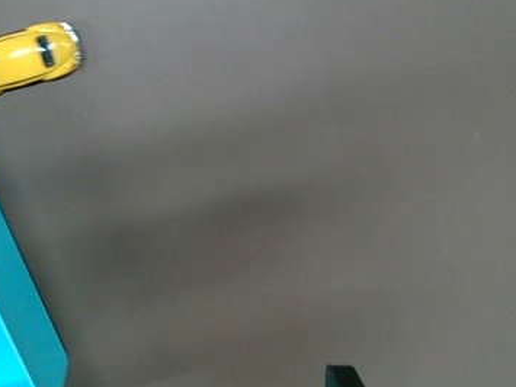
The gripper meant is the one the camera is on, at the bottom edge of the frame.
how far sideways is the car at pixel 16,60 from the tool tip Maybe 13.9cm to the left.
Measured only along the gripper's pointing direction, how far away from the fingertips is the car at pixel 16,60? It's 31.4cm.
